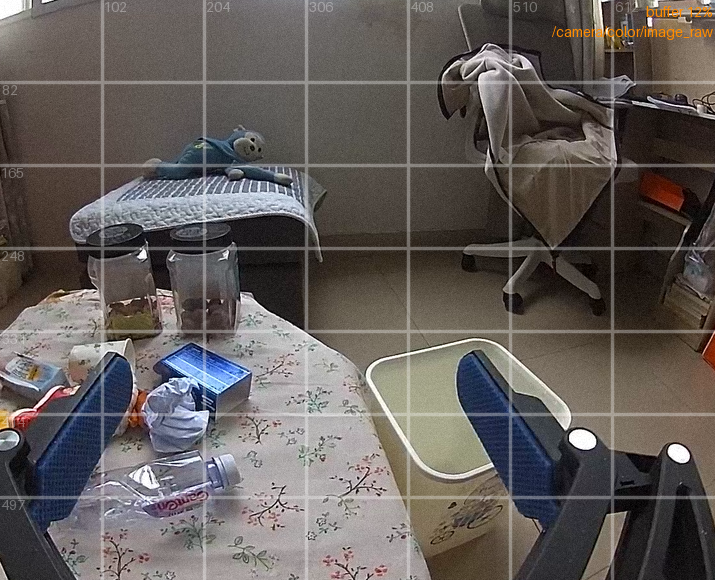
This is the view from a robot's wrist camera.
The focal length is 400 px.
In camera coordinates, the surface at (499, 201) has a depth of 156.1 centimeters.
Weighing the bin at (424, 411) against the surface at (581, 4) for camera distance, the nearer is the bin at (424, 411).
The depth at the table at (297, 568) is 27.3 centimeters.
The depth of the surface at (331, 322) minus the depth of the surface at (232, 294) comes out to 55.1 centimeters.
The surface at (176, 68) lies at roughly 111.1 centimeters from the camera.
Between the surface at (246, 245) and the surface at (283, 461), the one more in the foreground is the surface at (283, 461).
